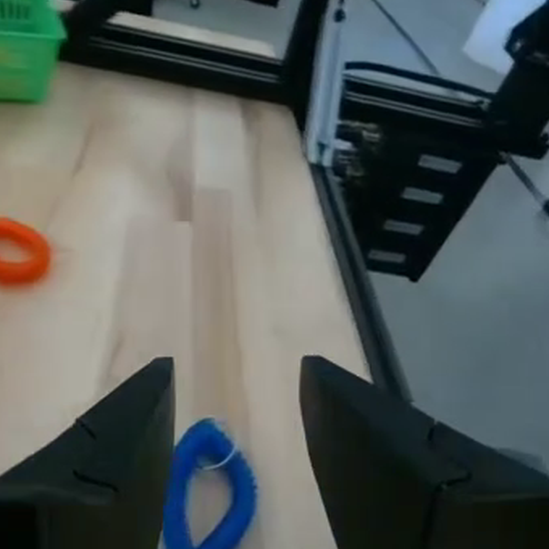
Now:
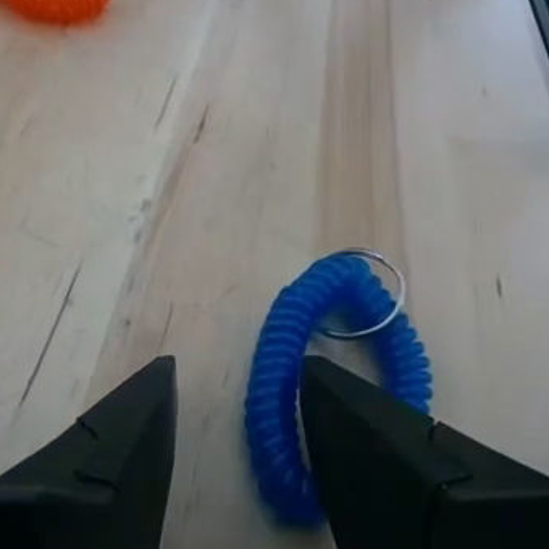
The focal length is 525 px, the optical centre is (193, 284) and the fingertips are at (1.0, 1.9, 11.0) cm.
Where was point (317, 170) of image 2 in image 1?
[190, 366]
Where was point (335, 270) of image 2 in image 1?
[203, 429]
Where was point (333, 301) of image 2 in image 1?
[200, 452]
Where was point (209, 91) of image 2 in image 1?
[120, 322]
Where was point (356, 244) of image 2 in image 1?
[216, 412]
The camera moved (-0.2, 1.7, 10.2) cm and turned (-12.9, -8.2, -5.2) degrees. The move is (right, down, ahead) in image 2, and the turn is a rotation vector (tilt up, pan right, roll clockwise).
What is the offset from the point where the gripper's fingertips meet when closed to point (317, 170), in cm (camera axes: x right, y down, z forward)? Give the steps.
Match in image 1: (190, 366)
Lens distortion: small
Without the rotation = (190, 366) rotated by (12.9, 8.2, 5.2) degrees = (263, 250)
Shift in y = 250 − 170 = 80 px
Pixels from centre = 250 − 284 = -34 px
Depth = (focal length × move down − pixels from centre × move ahead) ÷ shift = (525 × 1.7 − (-34) × 10.2) ÷ 80 = (892.5 − (-346.8)) ÷ 80 = 1239.3 ÷ 80 = 15.5 cm
Right of the camera = (x − centre x) × depth ÷ focal length = (317 − 193) × 15.5 ÷ 525 = 3.7 cm
Down from the camera = (y − centre y) × depth ÷ focal length = (170 − 284) × 15.5 ÷ 525 = -3.4 cm
Offset = (right, down, depth) − fingertips = (3.7, -3.4, 15.5) − (1.0, 1.9, 11.0) = (2.7, -5.3, 4.5) cm
Between the fingers? no
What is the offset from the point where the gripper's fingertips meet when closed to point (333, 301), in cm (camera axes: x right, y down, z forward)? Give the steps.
Match in image 1: (200, 452)
Lens distortion: small
Without the rotation = (200, 452) rotated by (12.9, 8.2, 5.2) degrees = (264, 333)
Shift in x = 264 − 333 = -69 px
Pixels from centre = 264 − 193 = 71 px
Depth = (focal length × move right − pixels from centre × move ahead) ÷ shift = (525 × (-0.2) − 71 × 10.2) ÷ (-69) = (-105 − 724.2) ÷ (-69) = -829.2 ÷ (-69) = 12.0 cm
Right of the camera = (x − centre x) × depth ÷ focal length = (333 − 193) × 12.0 ÷ 525 = 3.2 cm
Down from the camera = (y − centre y) × depth ÷ focal length = (301 − 284) × 12.0 ÷ 525 = 0.4 cm
Offset = (right, down, depth) − fingertips = (3.2, 0.4, 12.0) − (1.0, 1.9, 11.0) = (2.2, -1.5, 1.0) cm
Between the fingers? no
